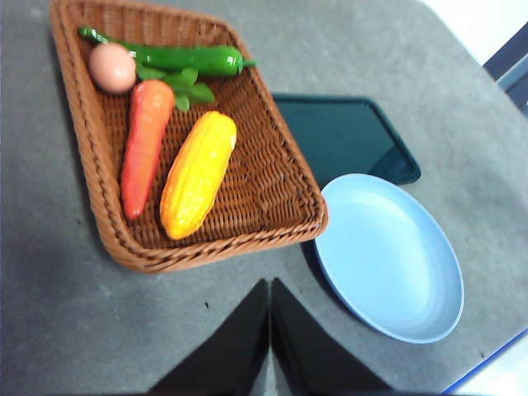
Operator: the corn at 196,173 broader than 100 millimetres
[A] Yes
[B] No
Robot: [B]
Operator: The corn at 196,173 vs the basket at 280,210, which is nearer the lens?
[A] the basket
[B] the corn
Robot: [B]
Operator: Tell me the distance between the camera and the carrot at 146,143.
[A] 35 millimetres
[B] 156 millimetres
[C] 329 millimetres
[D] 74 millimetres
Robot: [C]
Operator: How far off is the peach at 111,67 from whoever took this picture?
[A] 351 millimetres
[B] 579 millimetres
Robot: [A]
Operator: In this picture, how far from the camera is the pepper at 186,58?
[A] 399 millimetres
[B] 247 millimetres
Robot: [A]
